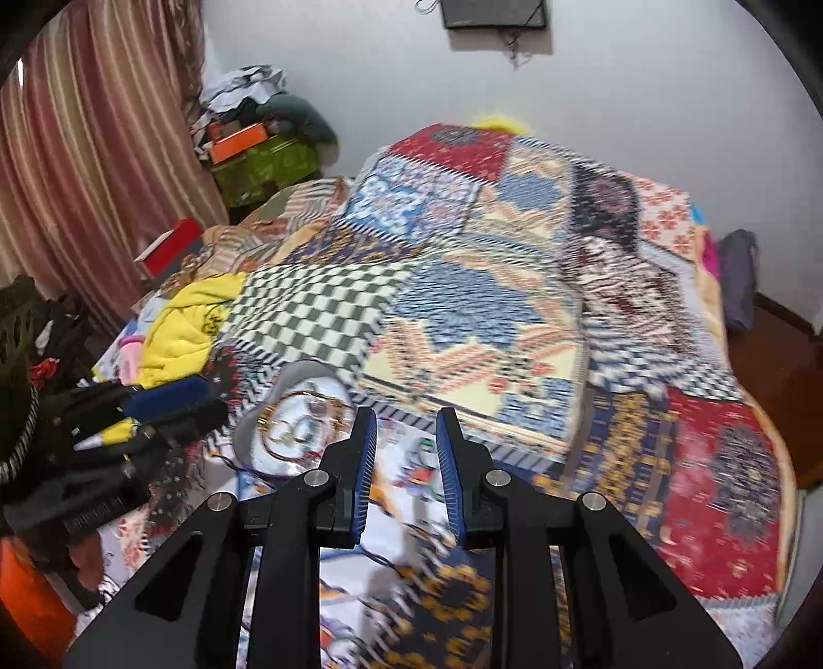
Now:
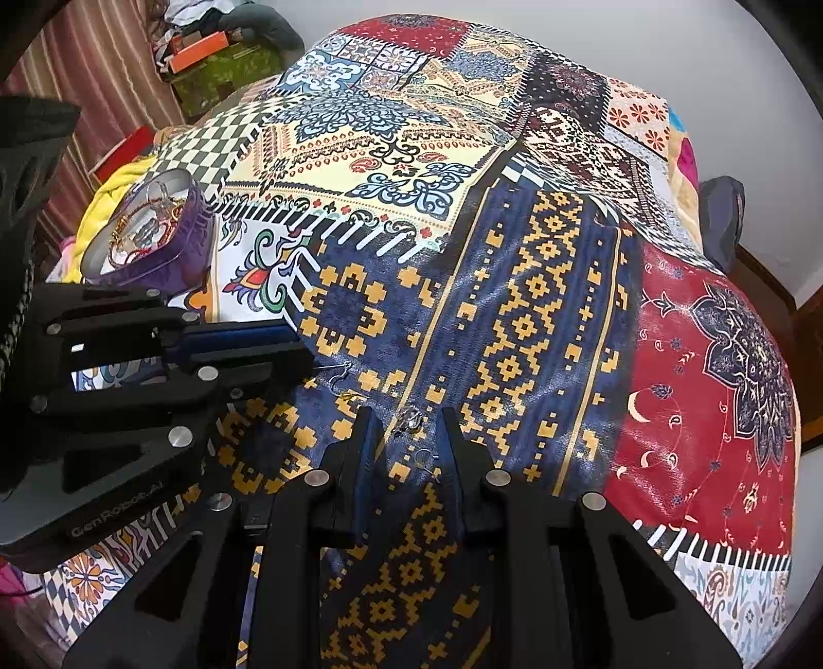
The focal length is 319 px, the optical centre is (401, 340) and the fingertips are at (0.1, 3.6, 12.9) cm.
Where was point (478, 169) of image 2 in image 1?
[577, 383]
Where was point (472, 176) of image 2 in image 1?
[576, 394]
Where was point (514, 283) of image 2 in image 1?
[603, 476]
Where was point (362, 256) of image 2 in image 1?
[511, 468]
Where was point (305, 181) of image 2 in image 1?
[455, 401]
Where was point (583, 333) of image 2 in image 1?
[641, 497]
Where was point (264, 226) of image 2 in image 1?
[423, 434]
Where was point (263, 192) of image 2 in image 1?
[415, 402]
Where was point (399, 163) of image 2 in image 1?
[521, 380]
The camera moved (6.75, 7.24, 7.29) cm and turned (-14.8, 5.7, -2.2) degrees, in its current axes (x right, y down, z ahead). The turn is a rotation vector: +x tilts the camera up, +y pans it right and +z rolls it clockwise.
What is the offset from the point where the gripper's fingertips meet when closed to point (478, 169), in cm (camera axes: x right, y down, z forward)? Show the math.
Same point in image 1: (577, 383)
Lens distortion: too large to triangulate
Estimated depth ≈ 15.3 cm
Right of the camera ≈ 4.3 cm
Down from the camera ≈ -9.4 cm
Offset = (right, down, depth) − fingertips = (4.3, -9.4, 15.3) − (0.1, 3.6, 12.9) = (4.2, -13.0, 2.4) cm
Between the fingers? no
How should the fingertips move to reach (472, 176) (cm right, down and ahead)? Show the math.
Same point in image 1: (576, 394)
Lens distortion: too large to triangulate
Estimated depth ≈ 14.6 cm
Right of the camera ≈ 3.7 cm
Down from the camera ≈ -8.4 cm
Offset = (right, down, depth) − fingertips = (3.7, -8.4, 14.6) − (0.1, 3.6, 12.9) = (3.6, -12.0, 1.7) cm
Between the fingers? no
